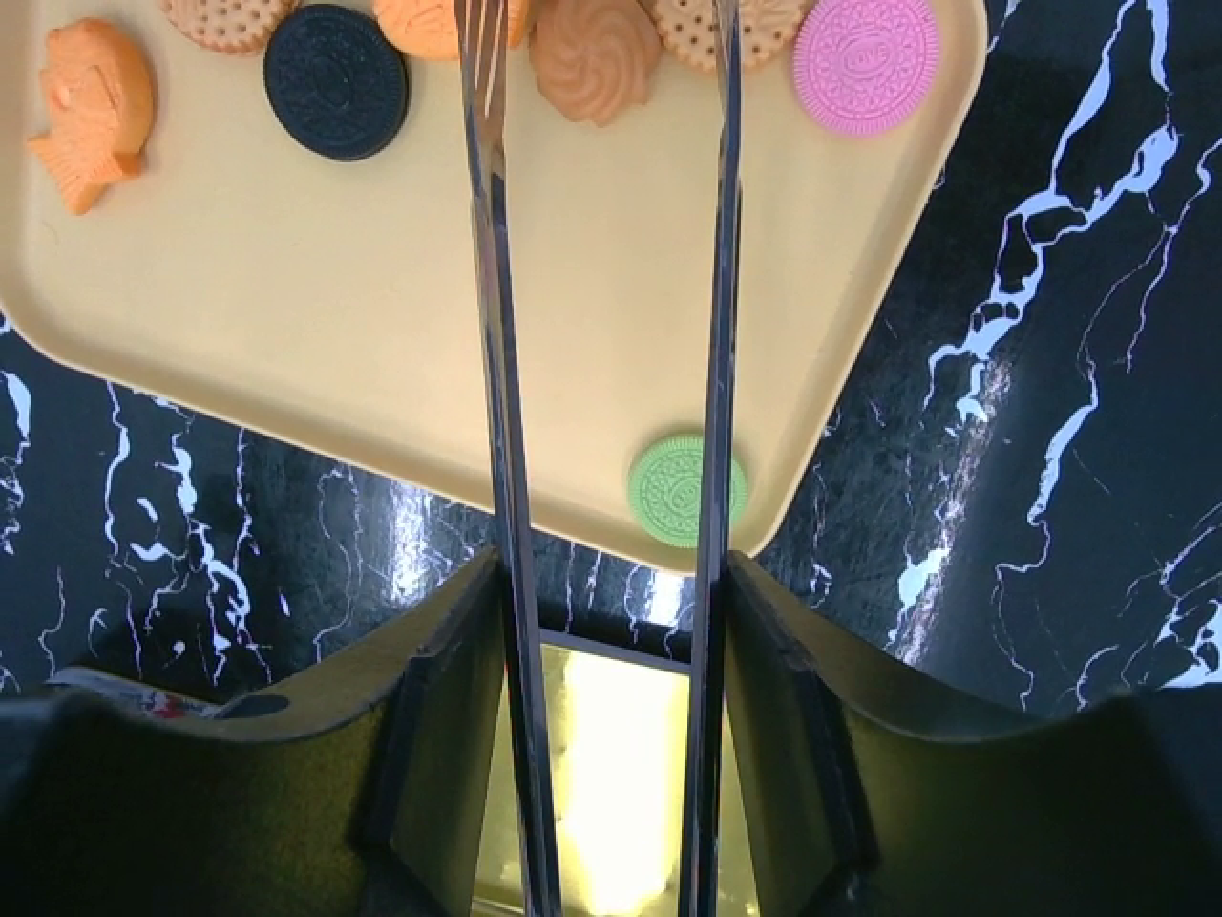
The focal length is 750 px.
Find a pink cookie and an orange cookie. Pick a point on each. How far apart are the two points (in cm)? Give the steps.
Pink cookie: at (863, 52), depth: about 22.7 cm
Orange cookie: at (96, 81), depth: about 24.0 cm
Difference across the image: about 24.5 cm
Depth difference = 24.0 - 22.7 = 1.3 cm
Distance = sqrt(difference across the image^2 + depth difference^2) = sqrt(24.5^2 + 1.3^2) = 24.5 cm
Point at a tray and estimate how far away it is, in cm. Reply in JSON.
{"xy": [264, 285], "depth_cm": 27.4}
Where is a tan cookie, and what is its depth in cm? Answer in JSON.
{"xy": [231, 27], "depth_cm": 23.6}
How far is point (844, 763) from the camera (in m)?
0.067
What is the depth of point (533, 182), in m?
0.254
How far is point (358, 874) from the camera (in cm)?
6.6
